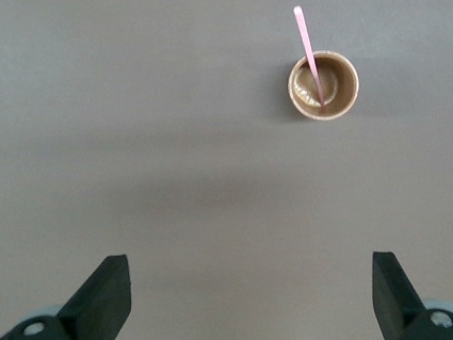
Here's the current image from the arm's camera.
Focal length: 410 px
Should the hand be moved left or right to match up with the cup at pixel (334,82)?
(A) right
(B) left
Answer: A
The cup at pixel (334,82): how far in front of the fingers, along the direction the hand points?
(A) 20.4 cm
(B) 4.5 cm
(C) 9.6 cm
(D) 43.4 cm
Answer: D
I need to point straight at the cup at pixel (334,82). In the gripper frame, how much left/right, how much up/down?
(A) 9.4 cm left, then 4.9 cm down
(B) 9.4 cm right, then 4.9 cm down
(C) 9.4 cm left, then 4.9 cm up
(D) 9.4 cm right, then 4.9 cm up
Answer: D
